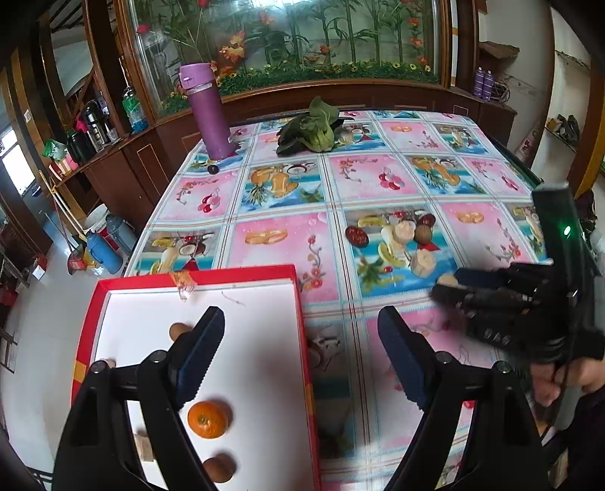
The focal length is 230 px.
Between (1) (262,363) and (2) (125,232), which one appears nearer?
(1) (262,363)

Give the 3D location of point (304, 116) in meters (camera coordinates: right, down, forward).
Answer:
(0.008, -0.224, 0.346)

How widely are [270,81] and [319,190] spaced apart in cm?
107.2

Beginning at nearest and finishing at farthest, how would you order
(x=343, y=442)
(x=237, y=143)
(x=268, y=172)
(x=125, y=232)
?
1. (x=343, y=442)
2. (x=268, y=172)
3. (x=237, y=143)
4. (x=125, y=232)

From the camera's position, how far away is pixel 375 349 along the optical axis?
18.3cm

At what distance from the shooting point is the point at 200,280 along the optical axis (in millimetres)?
225

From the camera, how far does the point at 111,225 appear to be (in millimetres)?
1137

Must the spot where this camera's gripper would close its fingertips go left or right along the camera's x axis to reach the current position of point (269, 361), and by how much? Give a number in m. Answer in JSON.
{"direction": "left", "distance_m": 0.026}

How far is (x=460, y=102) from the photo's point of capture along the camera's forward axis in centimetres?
95.1

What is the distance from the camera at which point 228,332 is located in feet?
0.668

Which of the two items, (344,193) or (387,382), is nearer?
(387,382)

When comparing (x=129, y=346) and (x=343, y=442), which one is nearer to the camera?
(x=343, y=442)

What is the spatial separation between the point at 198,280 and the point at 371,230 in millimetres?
204

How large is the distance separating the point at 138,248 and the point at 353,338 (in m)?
0.312

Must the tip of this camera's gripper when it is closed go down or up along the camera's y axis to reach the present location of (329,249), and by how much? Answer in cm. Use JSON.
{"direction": "up", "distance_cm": 3.4}

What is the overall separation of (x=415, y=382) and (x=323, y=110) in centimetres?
42.5

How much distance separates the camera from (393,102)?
104.5cm

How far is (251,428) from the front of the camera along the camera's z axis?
143mm

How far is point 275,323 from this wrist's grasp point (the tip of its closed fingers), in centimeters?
8.8

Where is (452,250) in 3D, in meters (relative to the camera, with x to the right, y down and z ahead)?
(0.183, 0.002, 0.237)

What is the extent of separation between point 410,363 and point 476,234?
267 mm

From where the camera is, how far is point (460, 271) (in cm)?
20.2

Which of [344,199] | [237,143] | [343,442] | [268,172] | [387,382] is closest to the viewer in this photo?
[343,442]

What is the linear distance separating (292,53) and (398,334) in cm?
135.9

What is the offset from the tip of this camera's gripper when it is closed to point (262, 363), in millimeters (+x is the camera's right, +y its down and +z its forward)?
(-32, 64, 52)

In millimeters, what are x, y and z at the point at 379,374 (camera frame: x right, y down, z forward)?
(67, 106, 168)

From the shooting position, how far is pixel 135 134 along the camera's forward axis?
0.983 meters
